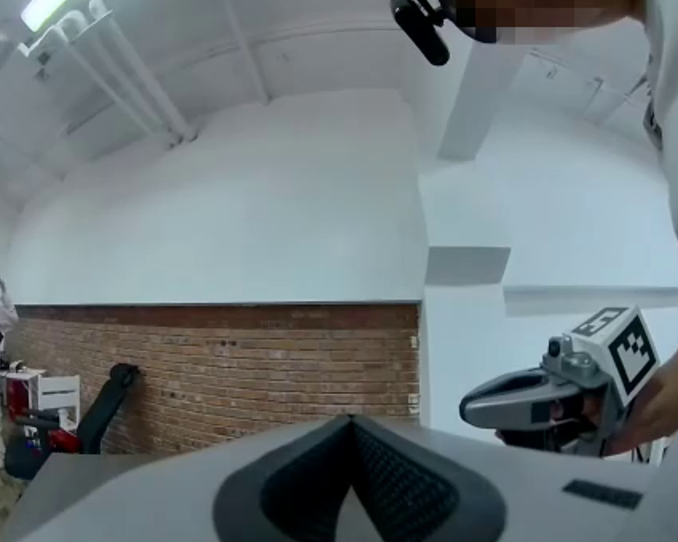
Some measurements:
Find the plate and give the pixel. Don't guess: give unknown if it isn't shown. unknown
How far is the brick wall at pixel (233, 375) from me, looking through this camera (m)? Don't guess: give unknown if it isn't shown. Approx. 1.27 m
